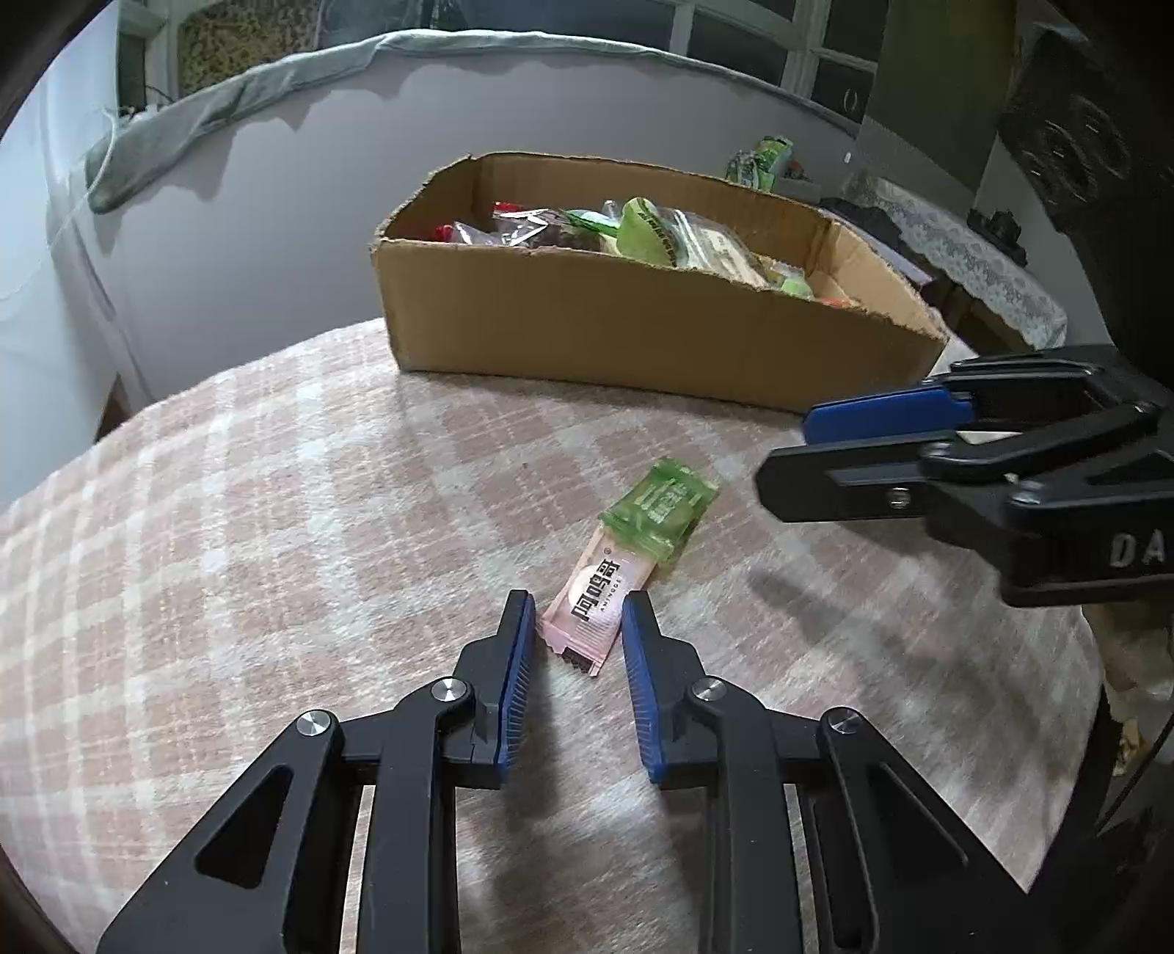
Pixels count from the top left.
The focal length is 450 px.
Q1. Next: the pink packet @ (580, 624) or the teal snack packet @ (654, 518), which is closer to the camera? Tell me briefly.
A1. The pink packet sits closer.

